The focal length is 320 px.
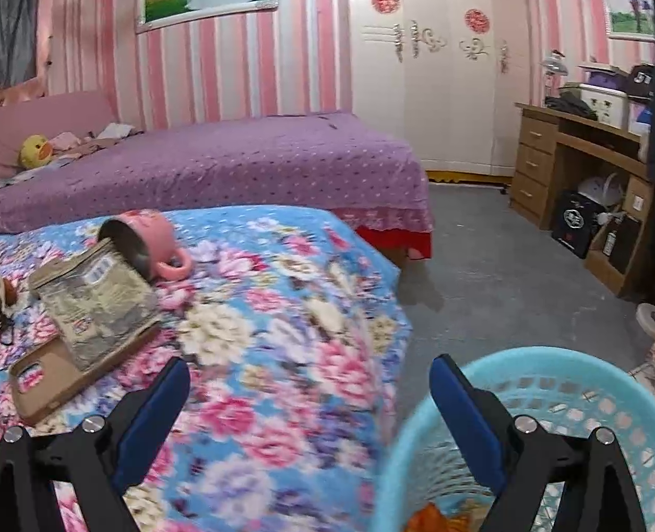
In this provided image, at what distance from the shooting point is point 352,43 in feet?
6.06

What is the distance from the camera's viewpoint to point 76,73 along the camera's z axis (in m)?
1.80

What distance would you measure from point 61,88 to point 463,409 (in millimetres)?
3086

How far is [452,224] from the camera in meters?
1.69

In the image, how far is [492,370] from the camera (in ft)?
0.66

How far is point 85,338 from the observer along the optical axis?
0.20m

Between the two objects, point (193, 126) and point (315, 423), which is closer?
point (315, 423)

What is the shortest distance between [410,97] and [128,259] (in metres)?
2.32

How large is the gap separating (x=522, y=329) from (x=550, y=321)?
0.514ft

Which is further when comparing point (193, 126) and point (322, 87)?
point (322, 87)

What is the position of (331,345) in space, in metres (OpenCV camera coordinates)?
(0.003, 0.057, 0.229)

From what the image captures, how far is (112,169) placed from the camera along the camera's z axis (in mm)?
954

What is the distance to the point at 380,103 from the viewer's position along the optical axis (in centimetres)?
208.5

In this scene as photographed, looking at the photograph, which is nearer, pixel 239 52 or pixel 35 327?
pixel 35 327

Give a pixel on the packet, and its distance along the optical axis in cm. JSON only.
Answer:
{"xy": [98, 305], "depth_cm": 23.0}

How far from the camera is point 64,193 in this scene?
2.858 feet

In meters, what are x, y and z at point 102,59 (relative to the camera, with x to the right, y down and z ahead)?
(-2.142, -2.024, 2.057)

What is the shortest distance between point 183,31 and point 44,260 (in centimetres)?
287.6
